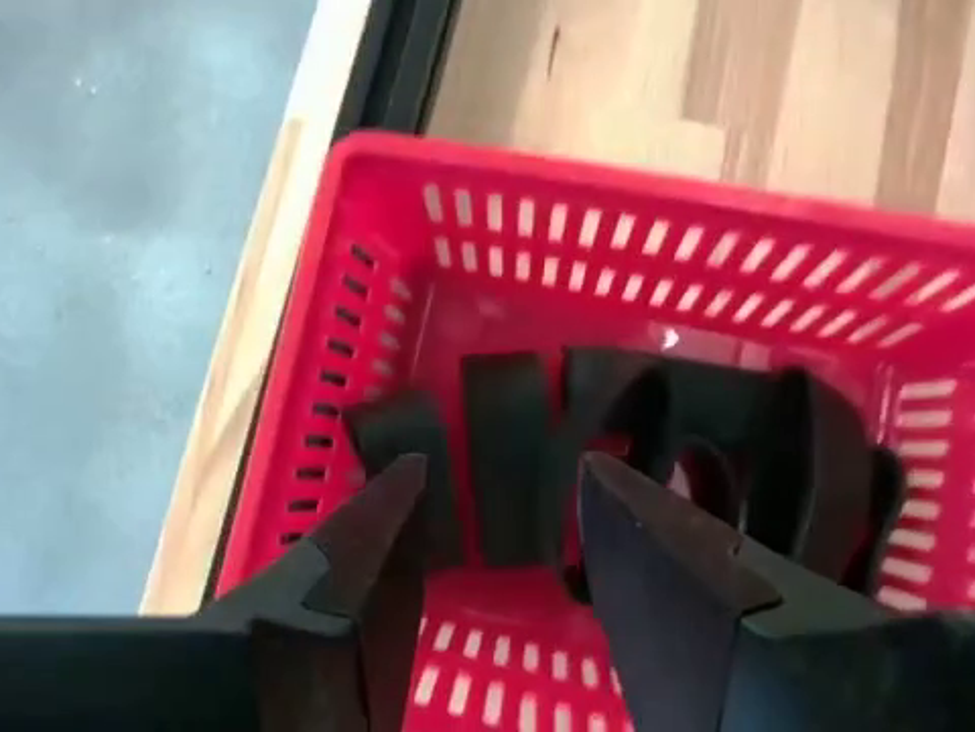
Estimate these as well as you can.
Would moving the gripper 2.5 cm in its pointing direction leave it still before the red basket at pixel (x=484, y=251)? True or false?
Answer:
True
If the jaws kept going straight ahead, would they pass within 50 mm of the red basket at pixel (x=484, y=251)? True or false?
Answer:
True
